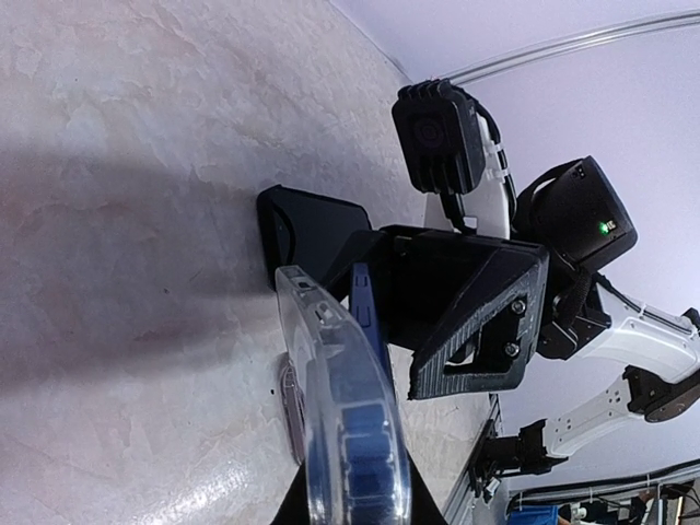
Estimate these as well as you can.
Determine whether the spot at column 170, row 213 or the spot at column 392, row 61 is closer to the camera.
spot at column 170, row 213
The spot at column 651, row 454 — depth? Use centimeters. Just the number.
62.1
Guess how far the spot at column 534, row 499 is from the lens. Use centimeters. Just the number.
74.5
